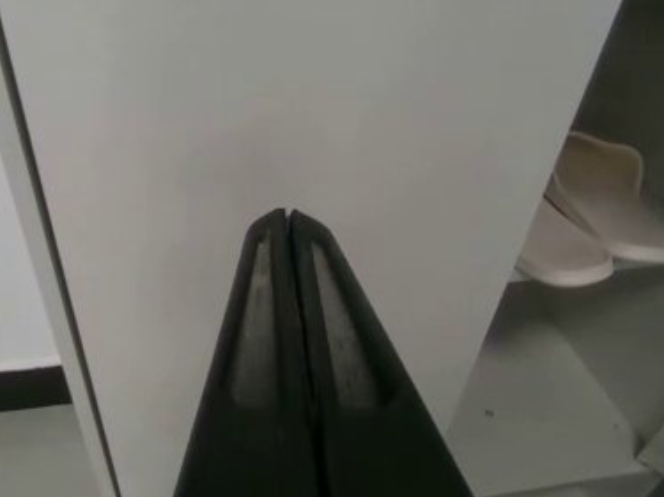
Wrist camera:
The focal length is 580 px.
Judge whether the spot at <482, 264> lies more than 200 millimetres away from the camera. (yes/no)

yes

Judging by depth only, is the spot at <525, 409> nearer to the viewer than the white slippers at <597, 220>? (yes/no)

no

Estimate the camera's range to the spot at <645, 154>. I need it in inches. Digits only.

23.9

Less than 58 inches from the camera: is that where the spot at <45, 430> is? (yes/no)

yes

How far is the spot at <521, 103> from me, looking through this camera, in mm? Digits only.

303

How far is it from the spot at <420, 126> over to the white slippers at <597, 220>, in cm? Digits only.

30.8

